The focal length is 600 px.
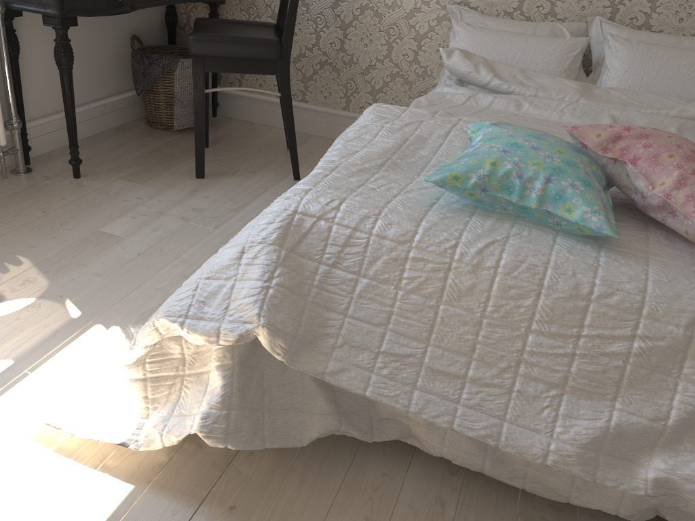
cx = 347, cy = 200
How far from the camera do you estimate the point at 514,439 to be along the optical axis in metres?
1.03

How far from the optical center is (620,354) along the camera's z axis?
1006mm

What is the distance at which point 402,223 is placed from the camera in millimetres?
1155

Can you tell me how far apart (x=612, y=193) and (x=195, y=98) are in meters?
1.58

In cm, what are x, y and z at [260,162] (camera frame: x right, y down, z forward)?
(-39, -17, 271)

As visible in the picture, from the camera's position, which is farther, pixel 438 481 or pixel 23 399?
pixel 23 399

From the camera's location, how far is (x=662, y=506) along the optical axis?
41.9 inches

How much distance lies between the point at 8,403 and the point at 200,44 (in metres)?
1.40

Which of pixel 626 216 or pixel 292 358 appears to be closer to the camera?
pixel 292 358

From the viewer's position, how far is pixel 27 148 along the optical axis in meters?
2.43

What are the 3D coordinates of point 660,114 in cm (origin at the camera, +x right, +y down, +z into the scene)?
(104, -29, 199)

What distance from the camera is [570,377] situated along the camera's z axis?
3.38ft

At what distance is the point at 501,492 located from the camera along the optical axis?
3.96 feet

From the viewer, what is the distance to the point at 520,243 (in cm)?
111

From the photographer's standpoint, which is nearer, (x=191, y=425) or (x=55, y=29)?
(x=191, y=425)

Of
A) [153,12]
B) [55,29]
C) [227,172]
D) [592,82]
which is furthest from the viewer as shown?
[153,12]

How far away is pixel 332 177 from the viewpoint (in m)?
1.30

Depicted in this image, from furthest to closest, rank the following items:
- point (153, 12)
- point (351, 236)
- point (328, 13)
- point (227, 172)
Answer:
point (153, 12) → point (328, 13) → point (227, 172) → point (351, 236)

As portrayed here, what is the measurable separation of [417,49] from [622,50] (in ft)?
2.98

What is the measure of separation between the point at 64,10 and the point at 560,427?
202cm

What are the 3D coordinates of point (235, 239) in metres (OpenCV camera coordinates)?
(-0.23, 0.08, 1.21)

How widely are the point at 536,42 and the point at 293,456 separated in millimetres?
1782

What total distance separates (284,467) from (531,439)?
50 centimetres
